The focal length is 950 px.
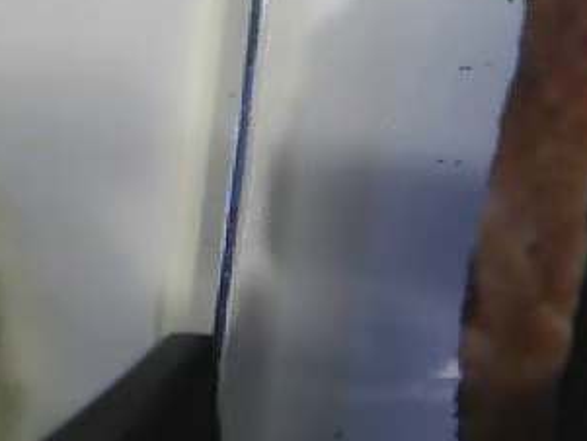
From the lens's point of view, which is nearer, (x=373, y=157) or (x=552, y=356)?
(x=552, y=356)

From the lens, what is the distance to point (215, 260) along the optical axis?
215 millimetres

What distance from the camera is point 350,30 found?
0.662 ft

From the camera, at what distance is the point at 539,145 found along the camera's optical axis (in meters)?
0.107

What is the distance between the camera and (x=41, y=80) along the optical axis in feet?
0.713

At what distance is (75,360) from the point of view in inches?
8.83

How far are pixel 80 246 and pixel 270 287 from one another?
0.043 metres

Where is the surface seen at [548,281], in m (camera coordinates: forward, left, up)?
(0.108, -0.030, -0.007)

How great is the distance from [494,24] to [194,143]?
0.229 feet

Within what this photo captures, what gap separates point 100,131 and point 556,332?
13.3cm

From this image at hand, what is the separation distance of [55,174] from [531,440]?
0.137m

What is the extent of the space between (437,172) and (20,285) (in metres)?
0.098

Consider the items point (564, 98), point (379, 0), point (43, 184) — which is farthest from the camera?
point (43, 184)

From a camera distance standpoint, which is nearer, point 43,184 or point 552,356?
point 552,356

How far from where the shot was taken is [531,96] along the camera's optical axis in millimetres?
108

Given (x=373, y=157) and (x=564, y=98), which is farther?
(x=373, y=157)

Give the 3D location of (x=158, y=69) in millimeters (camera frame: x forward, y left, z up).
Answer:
(211, 29, 33)

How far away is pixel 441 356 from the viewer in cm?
20.6

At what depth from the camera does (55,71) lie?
0.710ft

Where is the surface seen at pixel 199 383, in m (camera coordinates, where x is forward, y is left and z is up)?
(0.109, 0.010, -0.018)

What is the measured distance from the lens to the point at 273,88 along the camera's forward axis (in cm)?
20.8

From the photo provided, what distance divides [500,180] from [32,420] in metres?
0.152

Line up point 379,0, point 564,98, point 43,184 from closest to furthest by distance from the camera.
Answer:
point 564,98, point 379,0, point 43,184
